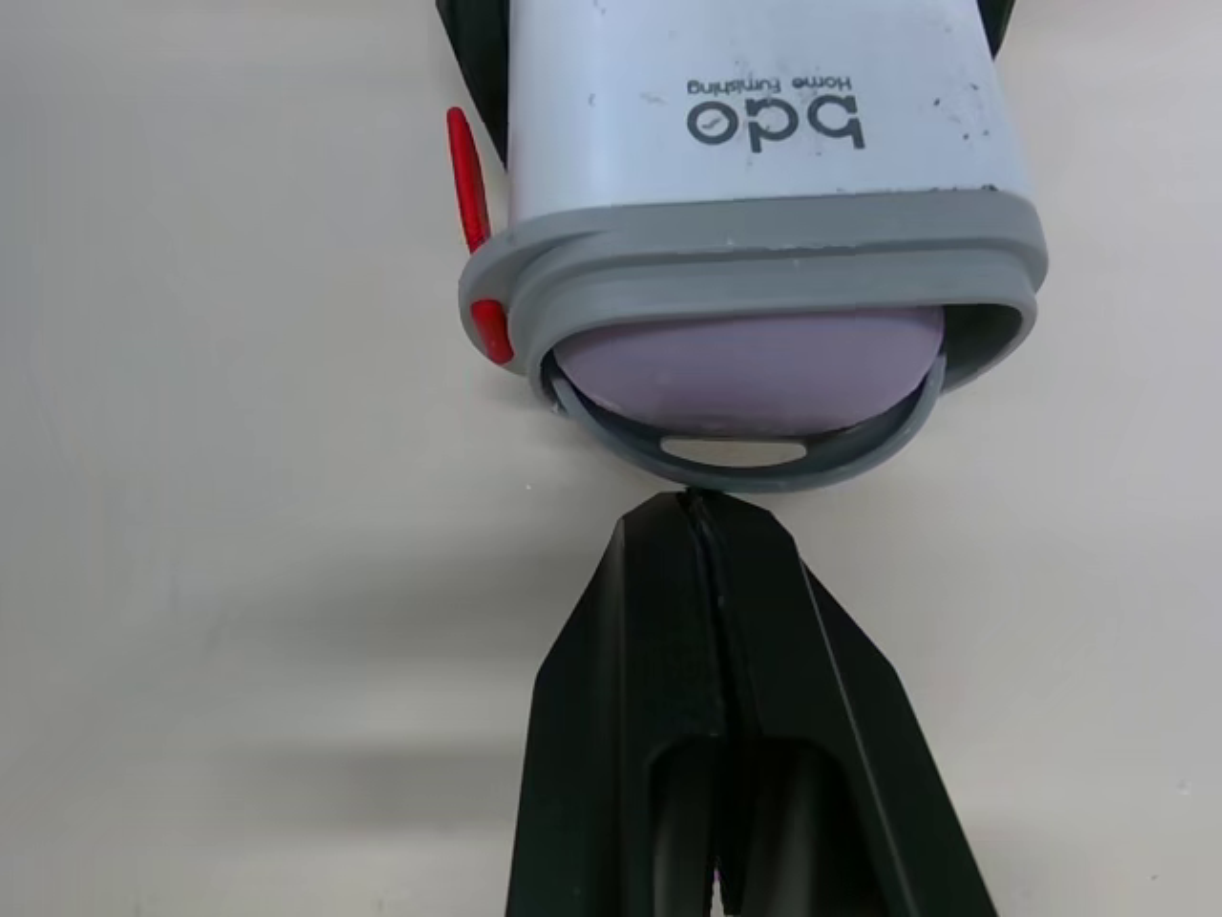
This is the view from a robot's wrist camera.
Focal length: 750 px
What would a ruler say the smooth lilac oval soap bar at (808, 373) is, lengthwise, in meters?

Best guess, 0.042 meters.

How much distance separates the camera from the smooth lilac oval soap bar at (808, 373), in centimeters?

Its depth is about 8.5 centimeters.

